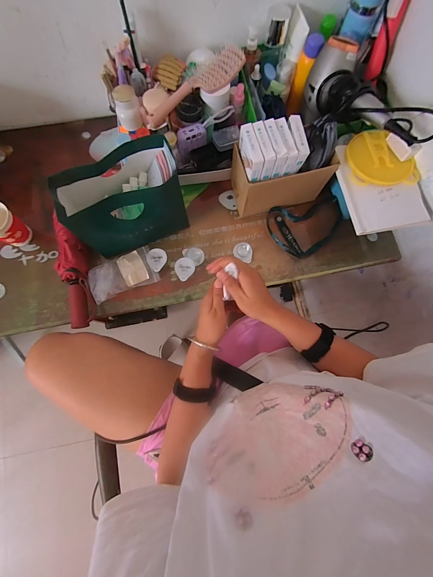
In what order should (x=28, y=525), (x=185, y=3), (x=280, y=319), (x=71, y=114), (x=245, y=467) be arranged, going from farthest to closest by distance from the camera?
1. (x=28, y=525)
2. (x=71, y=114)
3. (x=185, y=3)
4. (x=280, y=319)
5. (x=245, y=467)

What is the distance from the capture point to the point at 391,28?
46.2 centimetres

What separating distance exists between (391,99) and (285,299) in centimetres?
85.0

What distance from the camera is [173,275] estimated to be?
1.882 feet

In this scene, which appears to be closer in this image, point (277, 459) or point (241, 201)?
point (277, 459)

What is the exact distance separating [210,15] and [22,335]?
1.304m

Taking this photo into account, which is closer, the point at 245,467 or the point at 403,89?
the point at 245,467

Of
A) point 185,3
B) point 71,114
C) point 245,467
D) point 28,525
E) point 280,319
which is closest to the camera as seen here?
point 245,467

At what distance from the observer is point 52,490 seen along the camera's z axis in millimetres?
1093

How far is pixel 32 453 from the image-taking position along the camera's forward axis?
1077 mm

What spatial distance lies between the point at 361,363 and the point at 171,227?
1.474 ft

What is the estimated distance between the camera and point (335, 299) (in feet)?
2.903

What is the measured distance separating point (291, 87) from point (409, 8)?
0.217 metres

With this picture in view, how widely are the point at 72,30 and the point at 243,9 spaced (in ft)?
1.107

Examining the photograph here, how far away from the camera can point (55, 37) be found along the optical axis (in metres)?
0.495

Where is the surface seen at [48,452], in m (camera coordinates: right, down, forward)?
(-0.743, 0.725, 1.109)

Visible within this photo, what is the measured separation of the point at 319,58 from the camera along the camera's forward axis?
1.598ft

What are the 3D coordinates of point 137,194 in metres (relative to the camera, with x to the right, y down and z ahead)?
(-0.134, -0.159, 0.425)

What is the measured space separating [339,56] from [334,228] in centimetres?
31.8

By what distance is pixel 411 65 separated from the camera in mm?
464

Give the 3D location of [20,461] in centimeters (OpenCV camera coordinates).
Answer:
(-81.9, 72.6, 104.8)

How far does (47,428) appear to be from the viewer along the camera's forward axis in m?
1.139

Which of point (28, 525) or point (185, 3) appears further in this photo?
point (28, 525)
